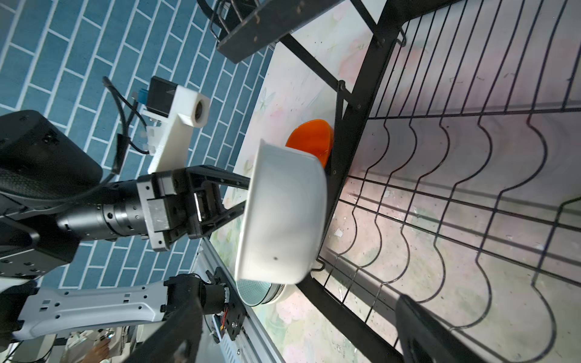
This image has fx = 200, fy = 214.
From the surface at column 80, row 65 to the surface at column 502, row 137 it is 83 cm.
The image puts the surface at column 502, row 137 at a depth of 20 cm.
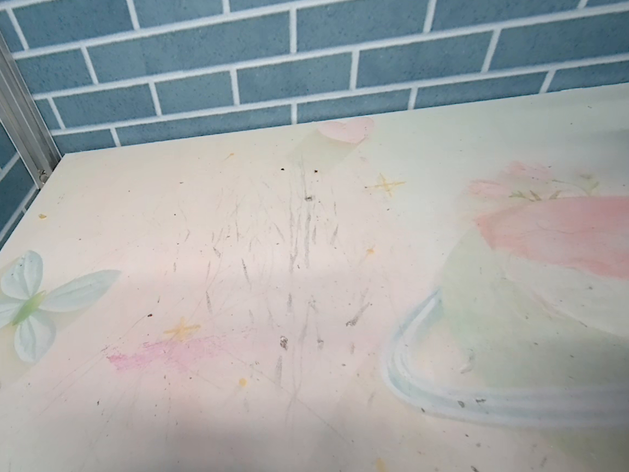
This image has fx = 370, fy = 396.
From the surface at column 452, row 383 to the surface at column 113, row 185 it is 32 cm.
The image puts the surface at column 140, row 248 at a depth of 27 cm.
